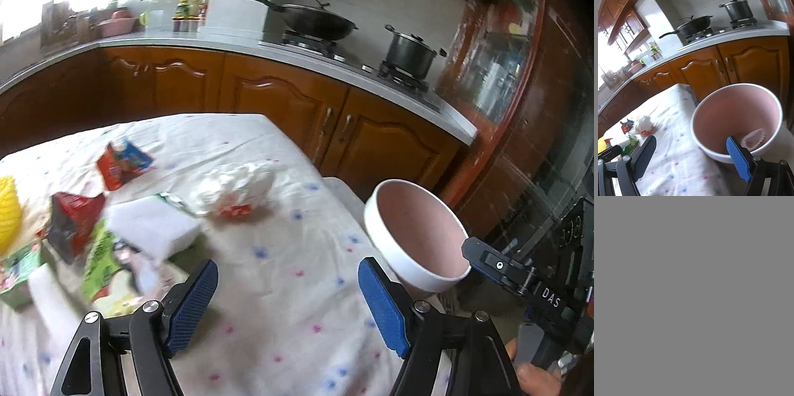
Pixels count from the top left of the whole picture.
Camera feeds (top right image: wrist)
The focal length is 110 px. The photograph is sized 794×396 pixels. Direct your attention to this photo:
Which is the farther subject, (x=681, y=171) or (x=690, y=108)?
(x=690, y=108)

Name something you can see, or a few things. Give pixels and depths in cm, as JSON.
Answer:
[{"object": "pink bin", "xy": [736, 120], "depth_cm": 33.1}]

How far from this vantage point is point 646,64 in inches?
61.29

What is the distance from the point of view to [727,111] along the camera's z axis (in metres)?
0.321

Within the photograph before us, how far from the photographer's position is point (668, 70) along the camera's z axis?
3.094 ft

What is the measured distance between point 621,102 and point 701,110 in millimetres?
1471

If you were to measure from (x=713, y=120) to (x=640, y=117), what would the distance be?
0.333 meters

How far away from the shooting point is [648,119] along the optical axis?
0.963 feet

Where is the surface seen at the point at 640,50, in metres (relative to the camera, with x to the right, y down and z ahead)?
(-1.043, -0.931, 1.684)

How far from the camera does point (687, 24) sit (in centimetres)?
73.3

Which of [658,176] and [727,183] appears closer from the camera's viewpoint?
[727,183]

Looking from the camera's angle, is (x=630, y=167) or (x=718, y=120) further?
(x=718, y=120)

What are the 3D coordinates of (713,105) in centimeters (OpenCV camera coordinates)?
(4.8, 2.1, 29.7)

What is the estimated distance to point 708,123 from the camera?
29.4 cm

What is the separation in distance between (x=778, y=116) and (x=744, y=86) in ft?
0.426

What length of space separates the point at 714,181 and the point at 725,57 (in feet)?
2.160

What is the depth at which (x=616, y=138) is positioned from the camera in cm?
25.7

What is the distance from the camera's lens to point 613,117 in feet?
3.725
